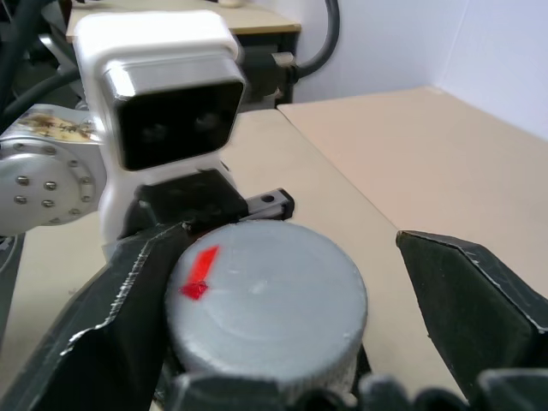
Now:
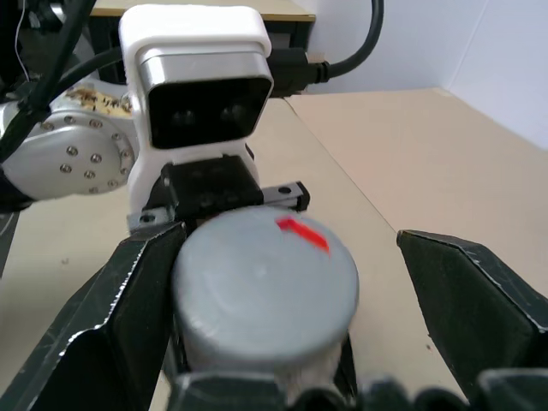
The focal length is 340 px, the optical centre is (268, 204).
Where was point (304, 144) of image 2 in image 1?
[297, 153]
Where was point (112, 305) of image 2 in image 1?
on the gripper
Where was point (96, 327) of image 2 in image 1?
on the gripper
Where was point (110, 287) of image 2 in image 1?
on the gripper
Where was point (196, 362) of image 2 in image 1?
on the gripper
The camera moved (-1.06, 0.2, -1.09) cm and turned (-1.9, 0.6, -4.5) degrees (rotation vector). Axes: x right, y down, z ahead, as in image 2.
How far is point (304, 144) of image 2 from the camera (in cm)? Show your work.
In image 1: (297, 153)
Lens distortion: small
Without the rotation = (297, 153) rotated by (1.9, -0.6, 4.5) degrees = (298, 144)
Parallax in x = 298 - 304 = -6 px, too small to triangulate
Depth by eye ≈ 53.7 cm
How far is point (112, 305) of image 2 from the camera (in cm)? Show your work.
In image 1: it moves with the camera, so can't triangulate
Depth by eye ≈ 5.9 cm
